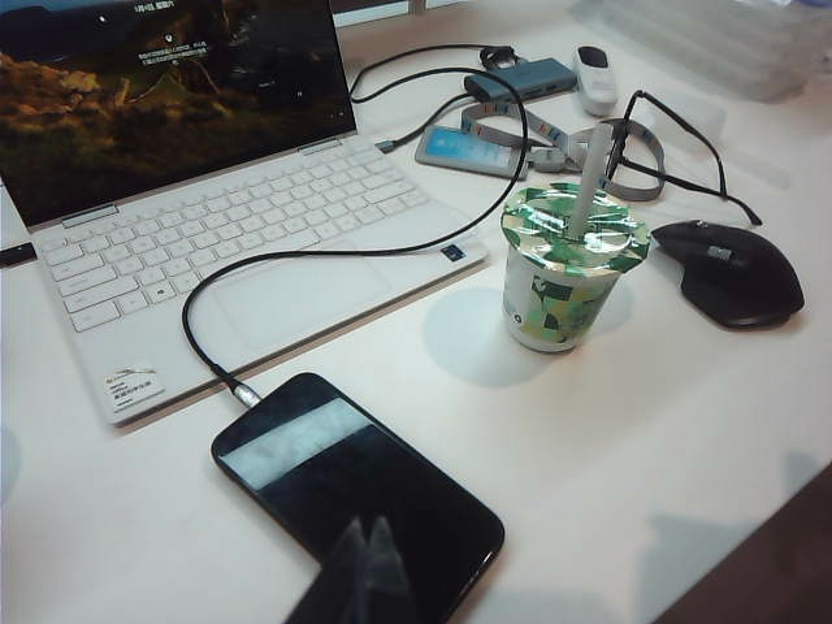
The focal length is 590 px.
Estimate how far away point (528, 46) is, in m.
0.759
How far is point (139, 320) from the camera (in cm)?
40.6
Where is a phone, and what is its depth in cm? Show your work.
Location: (307, 451)
Edges: (248, 411), (470, 587)
Apparent span = sqrt((470 - 248)^2 + (587 - 411)^2) = 283 px
True span ≈ 16.1 cm
Distance = focal length * true span / apparent span = 590 * 16.1 / 283 = 33.6 cm
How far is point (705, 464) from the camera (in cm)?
36.7
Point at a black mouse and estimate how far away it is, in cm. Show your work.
Location: (737, 280)
Edges: (706, 222), (762, 325)
Apparent span = sqrt((762 - 706)^2 + (325 - 222)^2) = 117 px
True span ≈ 9.1 cm
Distance = focal length * true span / apparent span = 590 * 9.1 / 117 = 45.9 cm
